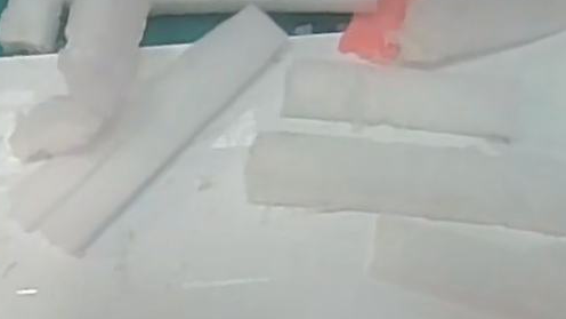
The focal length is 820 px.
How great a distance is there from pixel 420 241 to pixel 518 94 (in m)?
0.10

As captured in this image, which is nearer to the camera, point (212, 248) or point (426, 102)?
point (212, 248)

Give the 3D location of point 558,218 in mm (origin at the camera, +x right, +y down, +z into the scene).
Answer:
(123, 27, 388)

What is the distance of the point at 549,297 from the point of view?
0.38m

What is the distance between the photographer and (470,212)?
1.270 feet

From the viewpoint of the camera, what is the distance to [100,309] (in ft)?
1.16

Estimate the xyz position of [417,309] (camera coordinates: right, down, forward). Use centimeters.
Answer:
(5.8, 6.5, 36.6)

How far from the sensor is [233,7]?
1.357 ft

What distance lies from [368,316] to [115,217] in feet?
0.40

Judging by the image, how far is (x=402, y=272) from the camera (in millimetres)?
372

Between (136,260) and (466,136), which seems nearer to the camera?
(136,260)

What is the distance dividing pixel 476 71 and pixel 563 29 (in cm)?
4.8

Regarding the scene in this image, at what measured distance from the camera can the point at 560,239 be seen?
1.262 feet

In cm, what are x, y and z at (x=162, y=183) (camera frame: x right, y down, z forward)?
(-5.7, 1.1, 38.2)

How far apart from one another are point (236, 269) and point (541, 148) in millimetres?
158

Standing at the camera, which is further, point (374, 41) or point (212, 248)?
point (374, 41)

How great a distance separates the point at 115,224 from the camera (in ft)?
1.21

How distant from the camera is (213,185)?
38.6cm

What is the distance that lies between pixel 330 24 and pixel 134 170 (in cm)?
13.8

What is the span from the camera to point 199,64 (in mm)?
399

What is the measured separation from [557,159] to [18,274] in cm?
25.7
